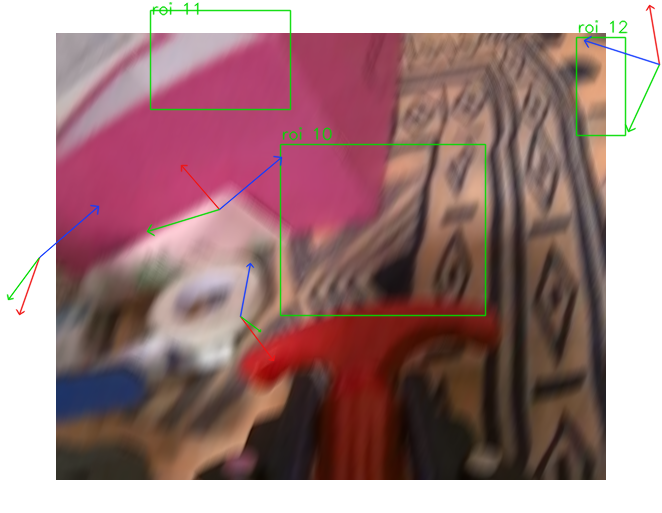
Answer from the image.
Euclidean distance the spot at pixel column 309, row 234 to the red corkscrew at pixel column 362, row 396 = 12.7cm
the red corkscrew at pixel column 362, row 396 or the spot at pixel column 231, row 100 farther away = the spot at pixel column 231, row 100
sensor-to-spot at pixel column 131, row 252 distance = 22.5cm
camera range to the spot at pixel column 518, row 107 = 21.6cm
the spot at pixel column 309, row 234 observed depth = 22.1cm
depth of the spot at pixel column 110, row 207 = 23.2cm
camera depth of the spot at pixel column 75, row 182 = 21.6cm
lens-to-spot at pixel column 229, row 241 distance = 21.7cm
